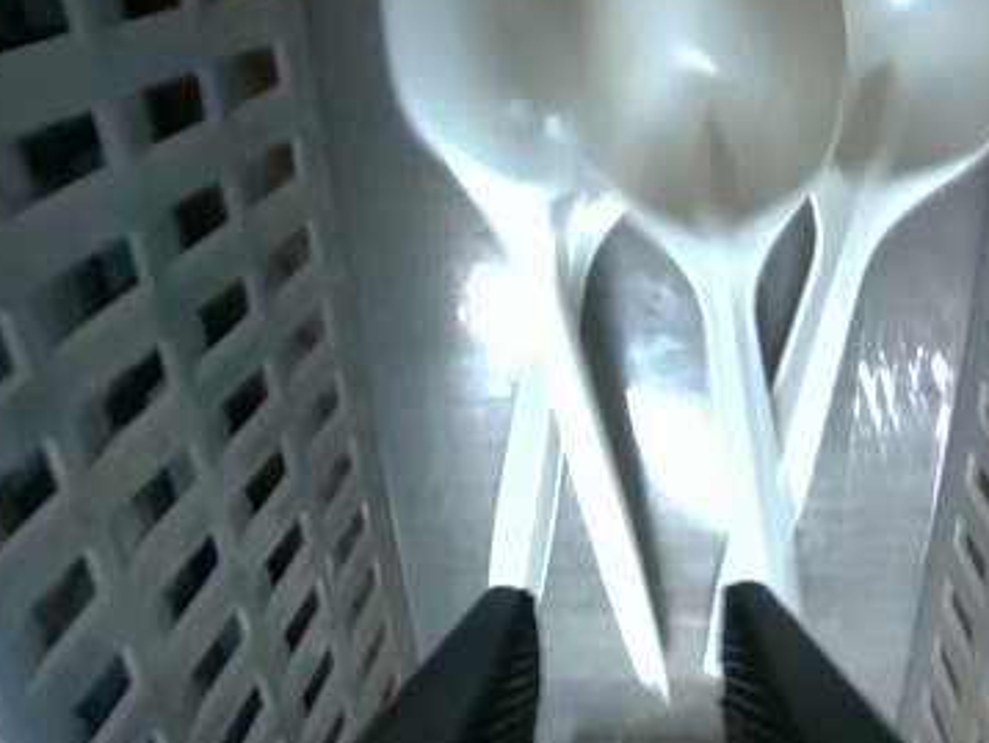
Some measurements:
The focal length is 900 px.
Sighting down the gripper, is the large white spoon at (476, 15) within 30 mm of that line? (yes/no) No.
